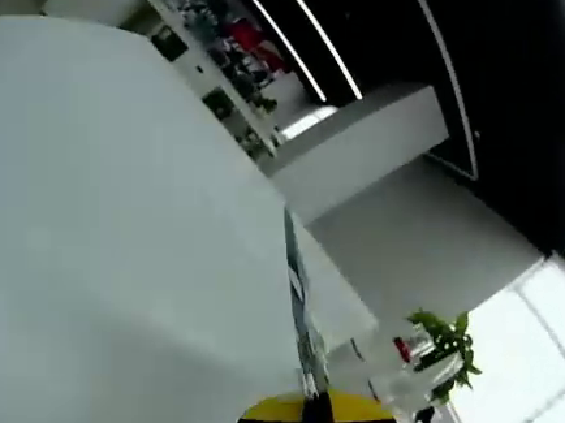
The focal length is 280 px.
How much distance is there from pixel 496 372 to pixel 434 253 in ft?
4.503

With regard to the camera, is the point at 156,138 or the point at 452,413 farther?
the point at 452,413

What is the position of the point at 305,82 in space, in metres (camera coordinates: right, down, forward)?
(0.369, -2.491, 4.880)

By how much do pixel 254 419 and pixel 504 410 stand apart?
95.70 inches

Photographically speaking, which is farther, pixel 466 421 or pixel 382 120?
pixel 382 120

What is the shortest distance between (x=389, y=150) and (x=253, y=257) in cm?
262.7

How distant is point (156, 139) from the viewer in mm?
364

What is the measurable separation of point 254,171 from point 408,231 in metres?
2.504

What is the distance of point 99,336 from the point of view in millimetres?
123

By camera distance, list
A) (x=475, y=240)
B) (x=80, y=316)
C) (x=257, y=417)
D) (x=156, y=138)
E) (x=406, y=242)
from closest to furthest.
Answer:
(x=257, y=417) < (x=80, y=316) < (x=156, y=138) < (x=475, y=240) < (x=406, y=242)

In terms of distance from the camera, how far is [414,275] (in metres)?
2.444

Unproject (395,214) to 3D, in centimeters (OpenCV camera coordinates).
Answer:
(135.4, 0.0, 315.7)

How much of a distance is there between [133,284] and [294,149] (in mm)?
2695

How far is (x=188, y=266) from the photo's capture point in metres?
0.256

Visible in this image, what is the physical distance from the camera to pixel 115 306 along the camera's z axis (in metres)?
0.149

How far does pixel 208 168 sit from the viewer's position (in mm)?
501

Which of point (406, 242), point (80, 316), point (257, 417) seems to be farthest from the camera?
point (406, 242)

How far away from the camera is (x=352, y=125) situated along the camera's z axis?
253.3 cm

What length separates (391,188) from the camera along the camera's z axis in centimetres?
352.6

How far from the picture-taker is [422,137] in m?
2.635

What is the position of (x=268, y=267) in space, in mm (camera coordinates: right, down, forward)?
(-23, 93, 457)

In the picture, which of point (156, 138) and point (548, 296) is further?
point (548, 296)

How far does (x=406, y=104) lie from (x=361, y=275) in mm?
1880
